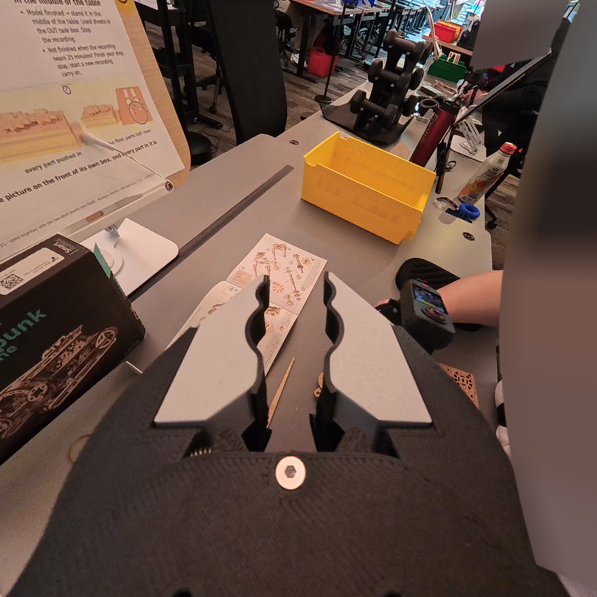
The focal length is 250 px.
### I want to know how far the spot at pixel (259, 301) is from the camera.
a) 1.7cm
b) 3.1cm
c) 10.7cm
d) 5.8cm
c

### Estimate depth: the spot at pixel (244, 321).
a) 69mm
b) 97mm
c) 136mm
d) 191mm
b

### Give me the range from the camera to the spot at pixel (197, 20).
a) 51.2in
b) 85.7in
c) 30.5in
b

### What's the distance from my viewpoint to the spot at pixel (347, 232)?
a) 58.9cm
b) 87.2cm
a

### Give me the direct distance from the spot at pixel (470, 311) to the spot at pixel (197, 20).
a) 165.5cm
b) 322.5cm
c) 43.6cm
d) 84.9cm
b

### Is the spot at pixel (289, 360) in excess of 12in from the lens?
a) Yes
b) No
a

